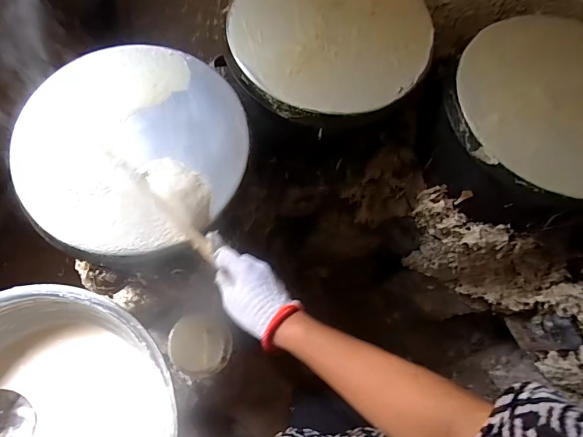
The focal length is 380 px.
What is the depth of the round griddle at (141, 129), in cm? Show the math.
Opposite edges: (8, 155), (249, 155)
True size ≈ 37.0 cm
Size in the image = 249 - 8 = 241 px
Depth = focal length × true size / size in the image = 380 × 37.0 / 241 = 58.3 cm
